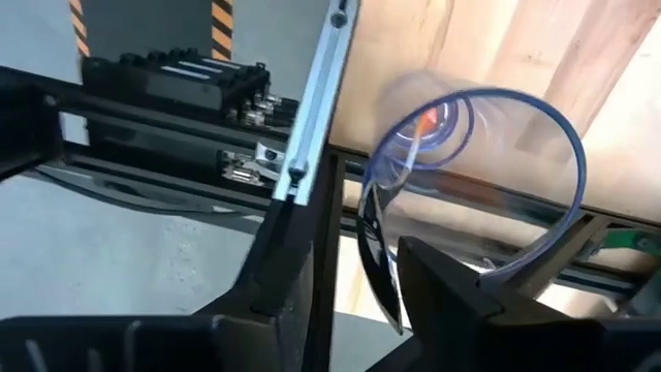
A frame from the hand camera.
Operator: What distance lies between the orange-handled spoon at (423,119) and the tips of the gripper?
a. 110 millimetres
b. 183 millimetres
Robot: b
